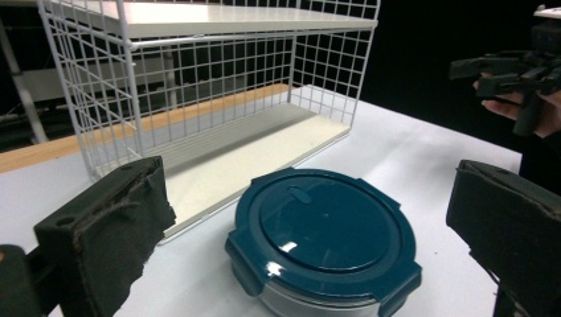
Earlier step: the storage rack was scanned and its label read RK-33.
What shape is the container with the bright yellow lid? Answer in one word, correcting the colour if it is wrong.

Blue

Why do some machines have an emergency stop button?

It lets someone halt the machine quickly if something dangerous happens.

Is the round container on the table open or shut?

Shut, with its lid on

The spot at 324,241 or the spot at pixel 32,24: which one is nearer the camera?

The spot at 324,241.

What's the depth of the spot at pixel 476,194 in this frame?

7.9cm.

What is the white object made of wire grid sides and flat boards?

It is a wire shelf rack.

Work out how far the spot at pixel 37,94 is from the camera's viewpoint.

165.8cm.

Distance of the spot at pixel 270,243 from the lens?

21.1cm.

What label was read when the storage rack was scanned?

The storage rack's label read RK-33.

